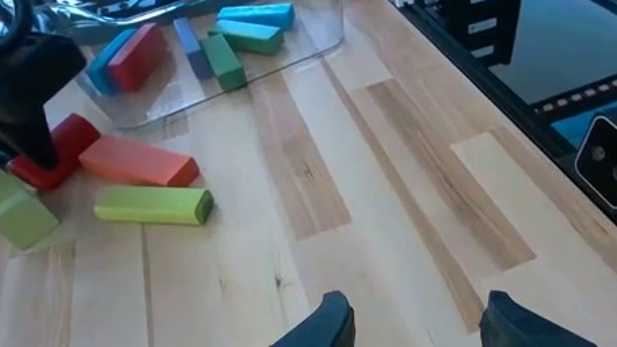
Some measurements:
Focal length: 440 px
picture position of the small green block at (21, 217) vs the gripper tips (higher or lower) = higher
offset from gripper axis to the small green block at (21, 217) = left: 0.243 m, down: 0.028 m
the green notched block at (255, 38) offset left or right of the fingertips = left: 0.125 m
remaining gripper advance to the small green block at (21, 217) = 0.175 m
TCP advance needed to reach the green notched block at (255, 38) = 0.357 m
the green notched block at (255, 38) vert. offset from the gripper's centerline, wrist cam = up: 0.093 m
